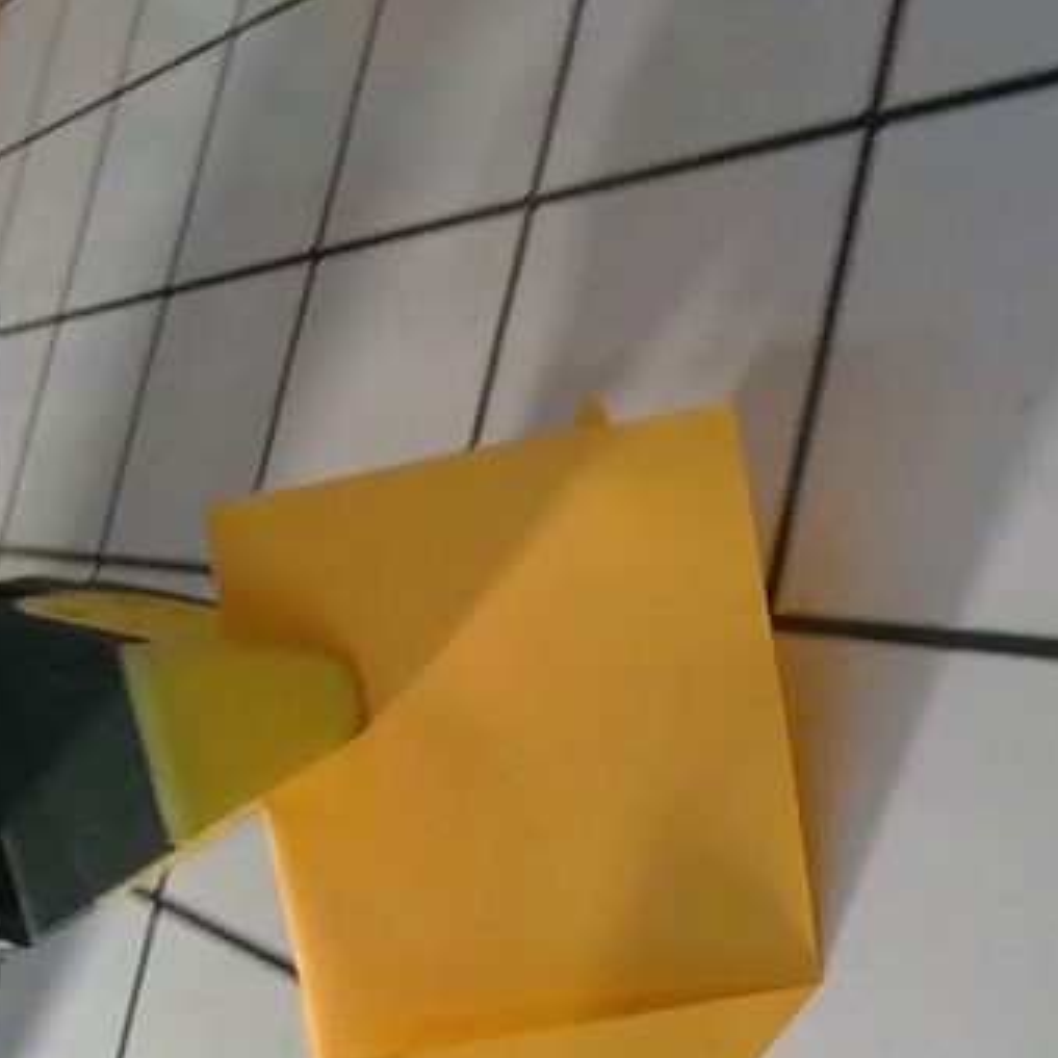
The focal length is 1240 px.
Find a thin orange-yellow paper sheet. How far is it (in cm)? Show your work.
Position in the image: (544, 869)
Edges: (297, 957), (806, 879)
Apparent span = sqrt((806 - 297)^2 + (957 - 879)^2) = 515 px
Actual span: about 9.3 cm
Distance = focal length * actual span / apparent span = 1240 * 9.3 / 515 = 22.4 cm
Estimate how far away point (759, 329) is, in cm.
24.6
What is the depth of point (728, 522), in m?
0.20
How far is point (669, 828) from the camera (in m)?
0.21
